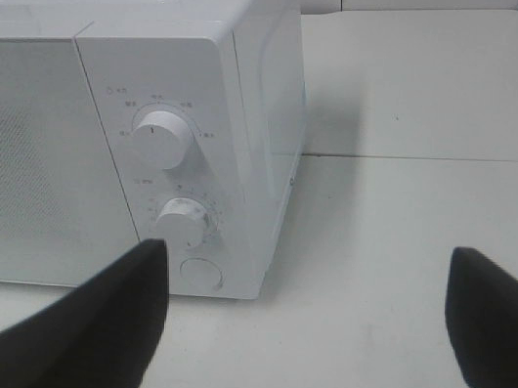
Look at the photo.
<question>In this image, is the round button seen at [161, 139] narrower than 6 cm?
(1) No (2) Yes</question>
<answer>2</answer>
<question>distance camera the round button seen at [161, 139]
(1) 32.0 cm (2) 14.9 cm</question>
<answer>1</answer>
